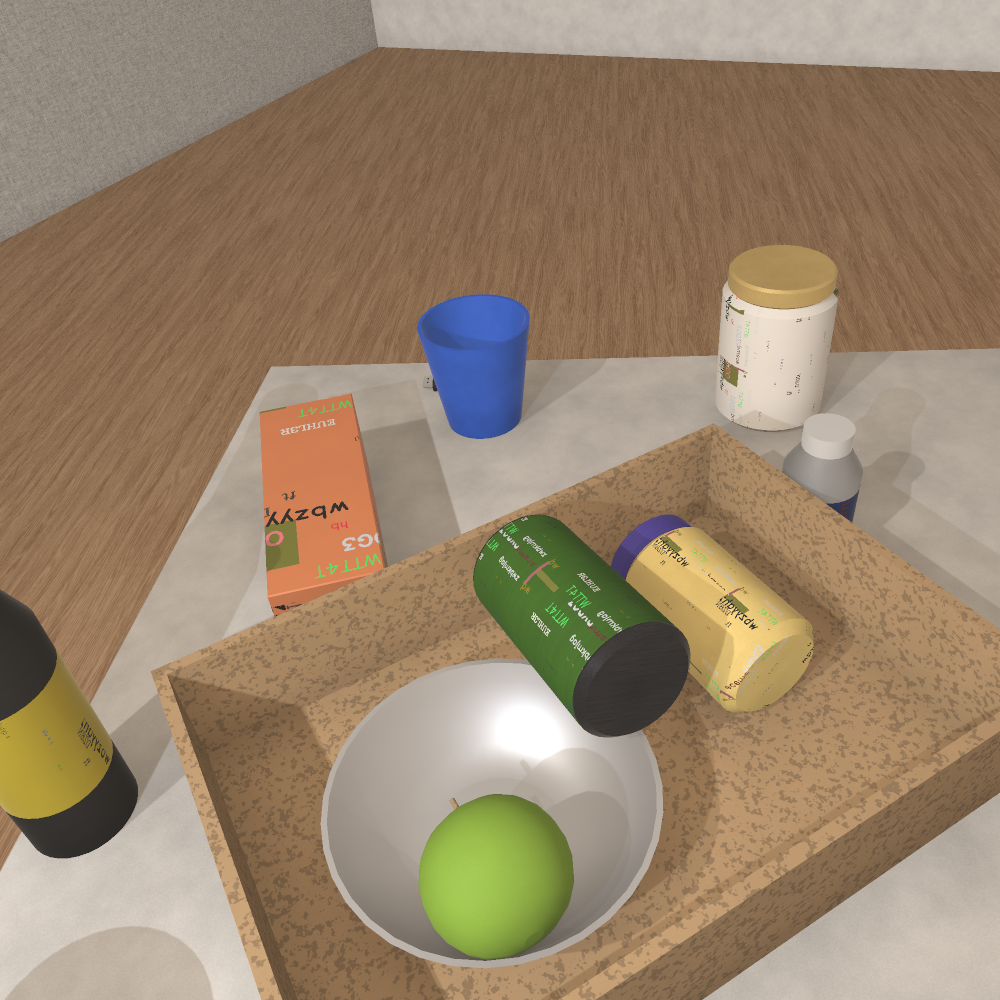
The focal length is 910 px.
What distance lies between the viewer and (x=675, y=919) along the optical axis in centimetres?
43.3

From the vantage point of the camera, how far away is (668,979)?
37.0cm

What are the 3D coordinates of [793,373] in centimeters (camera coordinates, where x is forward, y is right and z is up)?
(67.8, 21.8, 9.4)

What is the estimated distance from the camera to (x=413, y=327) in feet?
7.208

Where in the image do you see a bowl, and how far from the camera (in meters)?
(469,758), 0.503 meters

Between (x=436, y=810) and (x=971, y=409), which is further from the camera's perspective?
(x=971, y=409)

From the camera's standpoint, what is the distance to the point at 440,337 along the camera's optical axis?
2.450 feet

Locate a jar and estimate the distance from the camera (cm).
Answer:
(718, 613), 49.4 cm

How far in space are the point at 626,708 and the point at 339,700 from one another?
0.196 meters

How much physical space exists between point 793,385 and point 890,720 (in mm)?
275

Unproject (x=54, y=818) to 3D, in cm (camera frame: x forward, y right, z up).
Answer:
(46.7, -22.8, -16.3)

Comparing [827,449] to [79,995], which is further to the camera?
[827,449]

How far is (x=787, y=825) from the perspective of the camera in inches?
18.27

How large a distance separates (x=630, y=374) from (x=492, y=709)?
0.389m

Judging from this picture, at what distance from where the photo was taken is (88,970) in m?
0.443

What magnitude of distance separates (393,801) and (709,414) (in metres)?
0.418

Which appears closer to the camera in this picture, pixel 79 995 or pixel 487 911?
pixel 487 911

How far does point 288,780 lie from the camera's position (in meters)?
0.511

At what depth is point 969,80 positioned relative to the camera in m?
3.181
